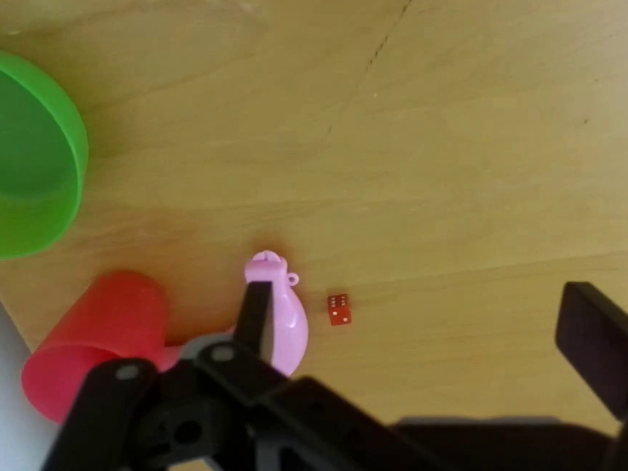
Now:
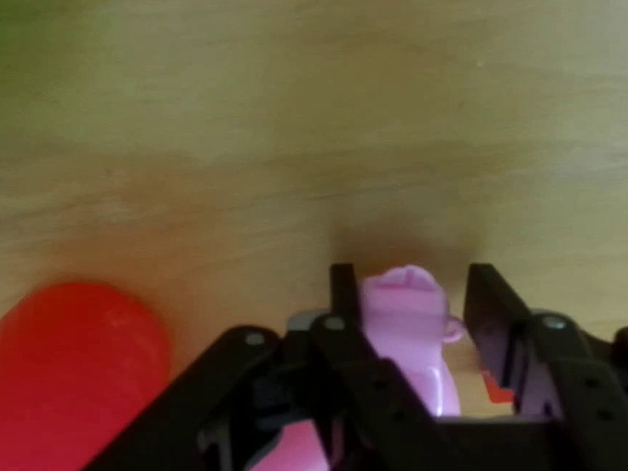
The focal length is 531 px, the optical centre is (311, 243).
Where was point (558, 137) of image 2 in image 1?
[339, 197]
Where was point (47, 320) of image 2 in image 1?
[112, 285]
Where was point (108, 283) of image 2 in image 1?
[137, 270]
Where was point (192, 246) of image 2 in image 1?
[178, 250]
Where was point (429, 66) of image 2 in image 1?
[277, 170]
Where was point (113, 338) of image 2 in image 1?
[142, 293]
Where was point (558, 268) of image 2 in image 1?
[354, 255]
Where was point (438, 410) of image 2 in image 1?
[292, 321]
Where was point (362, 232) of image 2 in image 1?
[258, 241]
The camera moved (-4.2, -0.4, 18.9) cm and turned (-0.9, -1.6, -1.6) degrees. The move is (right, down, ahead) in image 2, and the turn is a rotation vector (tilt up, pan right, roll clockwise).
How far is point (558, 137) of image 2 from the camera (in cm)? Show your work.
In image 1: (339, 197)
Lens distortion: small
Corrected for the turn = (339, 197) rotated by (0.9, 1.6, 1.6) degrees = (355, 189)
Shift in x = 355 - 558 = -203 px
Pixels from centre = 355 - 311 = 44 px
Depth = (focal length * move right - pixels from centre * move ahead) / shift = (531 * (-4.2) - 44 * 18.9) / (-203) = (-2230.2 - 831.6) / (-203) = -3061.8 / (-203) = 15.1 cm
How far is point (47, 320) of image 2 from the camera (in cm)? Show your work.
In image 1: (112, 285)
Lens distortion: small
Corrected for the turn = (112, 285) rotated by (0.9, 1.6, 1.6) degrees = (128, 271)
Shift in x = 128 - 47 = 81 px
Pixels from centre = 128 - 311 = -183 px
Depth = (focal length * move right - pixels from centre * move ahead) / shift = (531 * (-4.2) - (-183) * 18.9) / 81 = (-2230.2 - (-3458.7)) / 81 = 1228.5 / 81 = 15.2 cm
